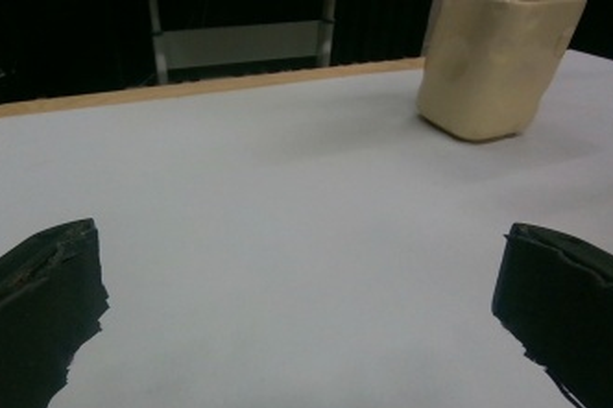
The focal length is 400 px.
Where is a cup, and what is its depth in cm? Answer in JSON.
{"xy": [495, 63], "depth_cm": 30.2}
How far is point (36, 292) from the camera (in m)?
0.066
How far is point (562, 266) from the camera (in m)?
0.074
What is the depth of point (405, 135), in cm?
35.7
